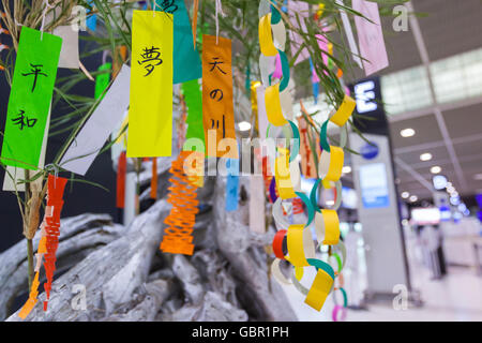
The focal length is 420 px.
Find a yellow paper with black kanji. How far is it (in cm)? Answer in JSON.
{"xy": [151, 86], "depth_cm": 56.2}
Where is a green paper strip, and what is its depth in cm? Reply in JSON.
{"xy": [194, 110], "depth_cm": 80.7}
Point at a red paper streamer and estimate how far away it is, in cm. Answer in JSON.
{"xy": [53, 228], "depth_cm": 61.0}
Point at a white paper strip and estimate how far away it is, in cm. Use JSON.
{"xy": [99, 125], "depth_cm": 59.8}
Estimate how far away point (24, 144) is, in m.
0.566
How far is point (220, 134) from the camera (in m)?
0.598
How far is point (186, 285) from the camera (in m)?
1.139
